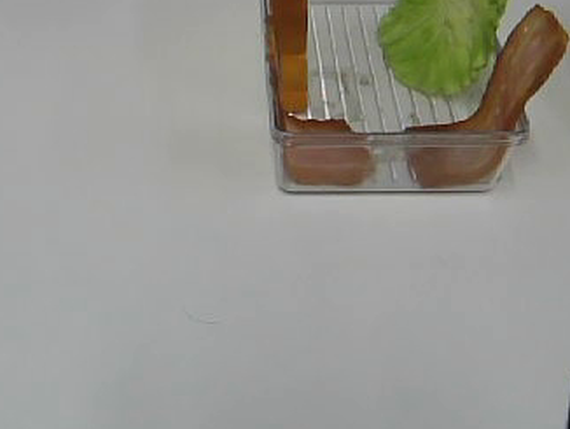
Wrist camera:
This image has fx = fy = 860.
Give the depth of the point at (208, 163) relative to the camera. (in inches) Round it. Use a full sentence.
Measured from the camera, the point at (208, 163) is 19 in away.
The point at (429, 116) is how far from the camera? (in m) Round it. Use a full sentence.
The point at (429, 116) sits 0.53 m from the camera.
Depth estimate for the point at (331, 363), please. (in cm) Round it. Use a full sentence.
Seen from the camera, the point at (331, 363) lies at a depth of 41 cm.
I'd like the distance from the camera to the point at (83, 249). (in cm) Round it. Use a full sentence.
From the lens, the point at (83, 249) is about 45 cm away.
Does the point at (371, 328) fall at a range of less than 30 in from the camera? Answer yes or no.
Yes.
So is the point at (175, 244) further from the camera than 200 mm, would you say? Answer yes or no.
Yes.
